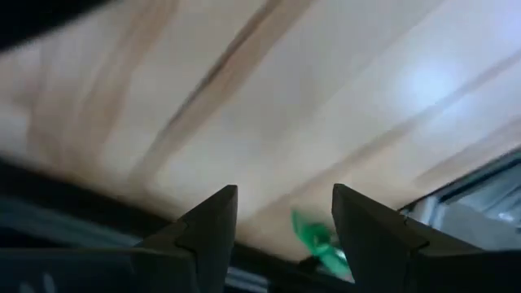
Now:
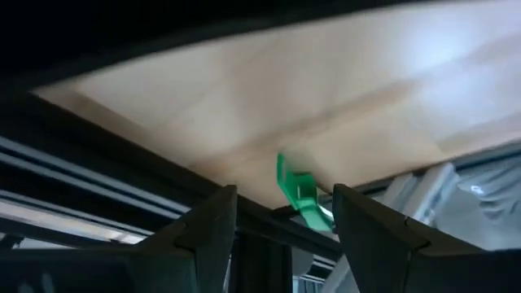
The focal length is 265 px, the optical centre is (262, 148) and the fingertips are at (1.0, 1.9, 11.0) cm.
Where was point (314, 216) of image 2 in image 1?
[332, 259]
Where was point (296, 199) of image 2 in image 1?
[314, 247]
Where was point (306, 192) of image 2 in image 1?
[321, 239]
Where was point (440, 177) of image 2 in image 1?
[427, 211]
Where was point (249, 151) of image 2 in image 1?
[268, 213]
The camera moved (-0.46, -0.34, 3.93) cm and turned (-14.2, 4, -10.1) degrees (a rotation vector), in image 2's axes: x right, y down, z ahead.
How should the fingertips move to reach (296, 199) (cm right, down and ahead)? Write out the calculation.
Match in image 1: (314, 247)
Lens distortion: small, but the parallax is too slight for a reliable depth
Depth by eye ≈ 15.6 cm
Right of the camera = (x − centre x) × depth / focal length = (296 − 262) × 15.6 / 265 = 2.0 cm
Down from the camera = (y − centre y) × depth / focal length = (199 − 148) × 15.6 / 265 = 3.0 cm
Offset = (right, down, depth) − fingertips = (2.0, 3.0, 15.6) − (1.0, 1.9, 11.0) = (1.0, 1.1, 4.6) cm
Between the fingers? no
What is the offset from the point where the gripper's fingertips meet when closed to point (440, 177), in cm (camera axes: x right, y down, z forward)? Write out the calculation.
Match in image 1: (427, 211)
Lens distortion: small
Corrected for the turn = (427, 211) rotated by (14.2, -4, 10.1) degrees = (390, 168)
Disparity in x = 390 − 440 = -50 px
Pixels from centre = 390 − 262 = 128 px
Depth = (focal length × move right − pixels from centre × move ahead) / disparity = (265 × (-0.46) − 128 × 3.93) / (-50) = (-121.9 − 503.04) / (-50) = -624.94 / (-50) = 12.5 cm
Right of the camera = (x − centre x) × depth / focal length = (440 − 262) × 12.5 / 265 = 8.4 cm
Down from the camera = (y − centre y) × depth / focal length = (177 − 148) × 12.5 / 265 = 1.4 cm
Offset = (right, down, depth) − fingertips = (8.4, 1.4, 12.5) − (1.0, 1.9, 11.0) = (7.4, -0.5, 1.5) cm
Between the fingers? no
